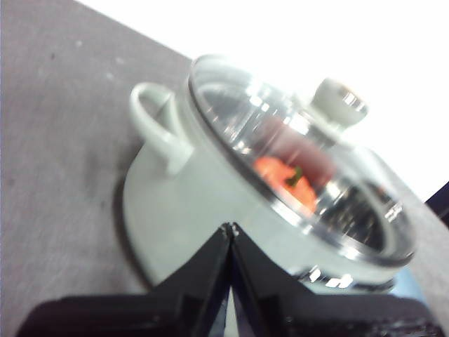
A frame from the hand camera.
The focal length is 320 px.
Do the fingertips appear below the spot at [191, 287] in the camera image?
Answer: No.
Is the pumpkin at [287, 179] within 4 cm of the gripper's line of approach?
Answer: No.
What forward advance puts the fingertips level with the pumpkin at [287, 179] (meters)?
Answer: 0.180
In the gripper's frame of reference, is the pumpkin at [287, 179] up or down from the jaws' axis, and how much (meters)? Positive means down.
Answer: 0.050
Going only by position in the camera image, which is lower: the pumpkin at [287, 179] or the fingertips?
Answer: The fingertips.
